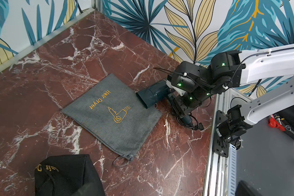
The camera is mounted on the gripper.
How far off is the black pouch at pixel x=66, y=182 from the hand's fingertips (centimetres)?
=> 29.5
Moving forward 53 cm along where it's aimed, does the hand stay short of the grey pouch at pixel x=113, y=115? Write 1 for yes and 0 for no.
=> 0
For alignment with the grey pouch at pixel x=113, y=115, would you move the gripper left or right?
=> left
